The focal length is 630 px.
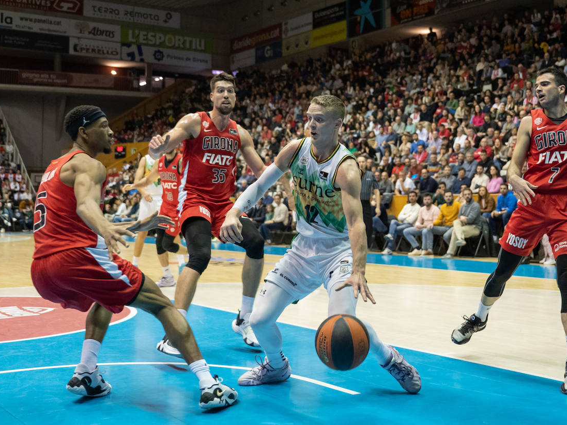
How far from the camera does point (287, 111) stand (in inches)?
1048

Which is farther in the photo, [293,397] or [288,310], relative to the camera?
[288,310]

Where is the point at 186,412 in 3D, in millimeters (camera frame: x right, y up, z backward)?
(-529, -1090, -3461)

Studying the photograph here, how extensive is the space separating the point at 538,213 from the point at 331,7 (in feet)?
82.0

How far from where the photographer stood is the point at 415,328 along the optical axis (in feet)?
19.1

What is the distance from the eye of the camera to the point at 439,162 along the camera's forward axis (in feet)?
52.7

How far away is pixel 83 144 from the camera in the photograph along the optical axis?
12.5 feet

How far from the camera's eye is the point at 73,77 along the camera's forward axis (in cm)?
3406

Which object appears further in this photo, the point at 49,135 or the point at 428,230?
the point at 49,135

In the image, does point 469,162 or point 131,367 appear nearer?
point 131,367

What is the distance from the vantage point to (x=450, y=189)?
48.3ft

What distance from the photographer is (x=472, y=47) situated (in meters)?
20.8

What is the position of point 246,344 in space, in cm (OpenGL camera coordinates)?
(-31, -109, -524)

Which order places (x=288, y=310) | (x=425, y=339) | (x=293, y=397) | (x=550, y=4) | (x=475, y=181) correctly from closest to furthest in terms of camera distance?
(x=293, y=397) → (x=425, y=339) → (x=288, y=310) → (x=475, y=181) → (x=550, y=4)

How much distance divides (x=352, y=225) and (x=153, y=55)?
34.1 metres

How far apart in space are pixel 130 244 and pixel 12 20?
65.6 feet

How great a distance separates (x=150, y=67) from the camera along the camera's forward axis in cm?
3686

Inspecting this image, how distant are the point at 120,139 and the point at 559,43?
23969 mm

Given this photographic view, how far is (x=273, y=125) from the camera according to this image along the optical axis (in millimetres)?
26055

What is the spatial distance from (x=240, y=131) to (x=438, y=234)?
33.1 ft

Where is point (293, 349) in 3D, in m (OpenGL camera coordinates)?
(0.08, -1.08, -5.00)

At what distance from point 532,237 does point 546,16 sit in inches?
664

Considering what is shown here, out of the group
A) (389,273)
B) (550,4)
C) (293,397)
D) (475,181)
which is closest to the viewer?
(293,397)
